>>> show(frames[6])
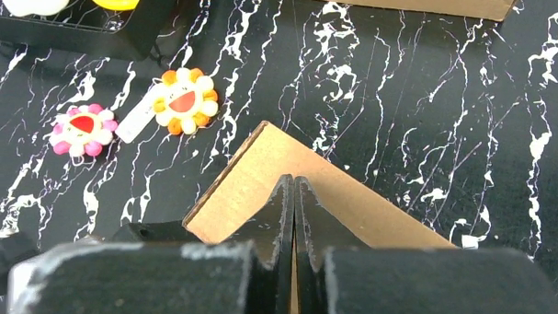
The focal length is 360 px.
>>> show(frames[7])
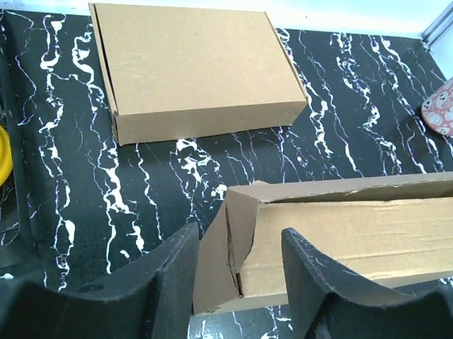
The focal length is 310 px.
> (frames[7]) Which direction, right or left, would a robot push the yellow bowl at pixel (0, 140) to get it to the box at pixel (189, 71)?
right
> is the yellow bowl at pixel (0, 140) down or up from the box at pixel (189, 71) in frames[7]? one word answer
down
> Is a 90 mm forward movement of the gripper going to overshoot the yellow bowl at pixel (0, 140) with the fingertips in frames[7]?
no
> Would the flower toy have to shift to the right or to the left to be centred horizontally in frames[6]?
right
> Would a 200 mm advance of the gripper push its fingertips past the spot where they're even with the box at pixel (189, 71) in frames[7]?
no
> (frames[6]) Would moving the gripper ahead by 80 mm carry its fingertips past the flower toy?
no
